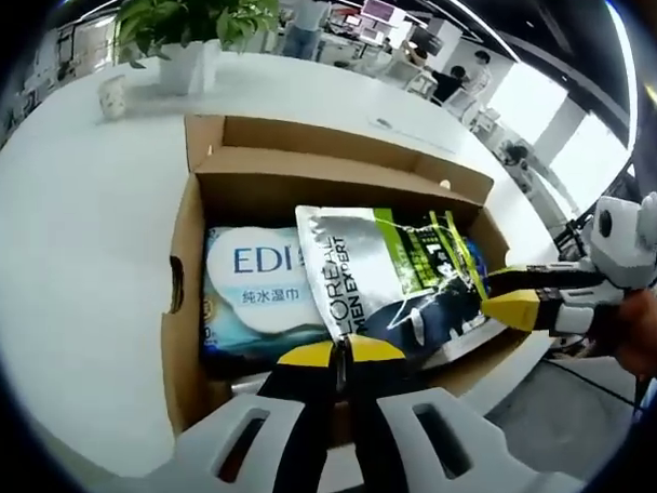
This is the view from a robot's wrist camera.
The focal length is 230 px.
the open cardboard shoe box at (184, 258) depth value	101 mm
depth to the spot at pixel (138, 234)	173 mm
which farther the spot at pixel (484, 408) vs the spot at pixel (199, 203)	the spot at pixel (484, 408)
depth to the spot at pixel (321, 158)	268 mm
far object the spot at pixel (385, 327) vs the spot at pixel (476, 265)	the spot at pixel (476, 265)
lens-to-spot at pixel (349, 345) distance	105 mm
